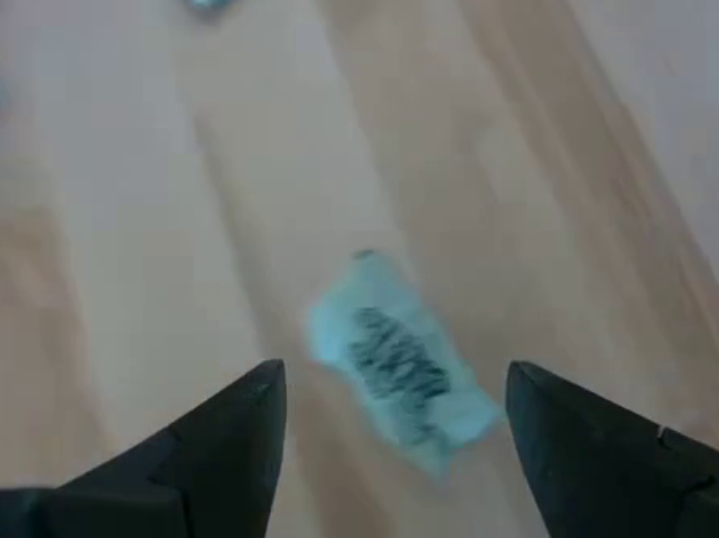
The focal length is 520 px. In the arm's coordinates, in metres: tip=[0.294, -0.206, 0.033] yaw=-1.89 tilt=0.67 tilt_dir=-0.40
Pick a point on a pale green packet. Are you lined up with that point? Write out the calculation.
Pale green packet: at (377, 337)
Going straight down, the gripper lands at: (388, 395)
Offset right in the image: about -0.002 m
Offset up in the image: about 0.014 m
Image right, in the arm's axes = (cos(yaw), sin(yaw)) = (cos(-1.89), sin(-1.89)) = (-0.314, -0.949)
Image up, in the arm's axes = (-sin(yaw), cos(yaw)) = (0.949, -0.314)
Move = offset right * image right + offset up * image up = -0.002 * (-0.314, -0.949) + 0.014 * (0.949, -0.314) = (0.014, -0.002) m
Target = tip + move = (0.294, -0.206) + (0.014, -0.002) = (0.308, -0.208) m
Distance to move = sqrt(0.014^2 + (-0.002)^2) = 0.014 m
Lined up (within 0.02 m)? 0.014 < 0.02, so yes
